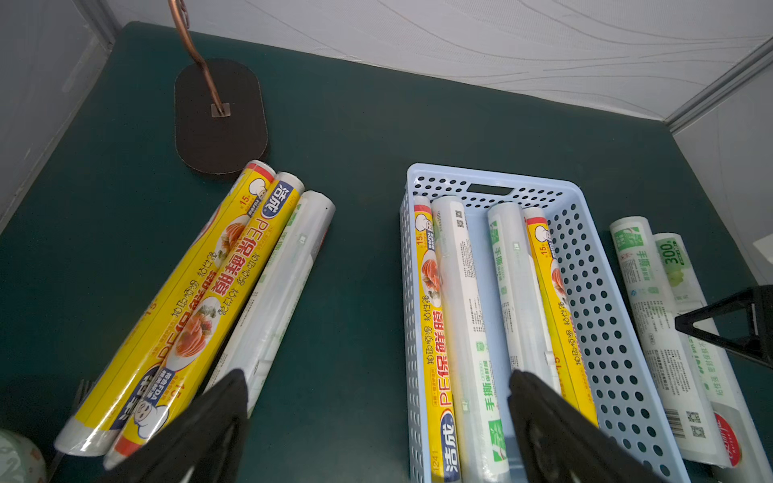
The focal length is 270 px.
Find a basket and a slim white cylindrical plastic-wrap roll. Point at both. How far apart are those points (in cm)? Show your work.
Basket: at (632, 416), depth: about 29.1 cm
Slim white cylindrical plastic-wrap roll: at (479, 423), depth: about 26.8 cm
Offset across the image: about 17.3 cm
Depth offset = 29.1 - 26.8 = 2.3 cm
Straight-line distance = sqrt(offset across the image^2 + depth offset^2) = sqrt(17.3^2 + 2.3^2) = 17.5 cm
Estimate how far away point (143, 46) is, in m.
0.46
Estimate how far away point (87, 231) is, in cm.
32.2
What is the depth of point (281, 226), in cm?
33.4
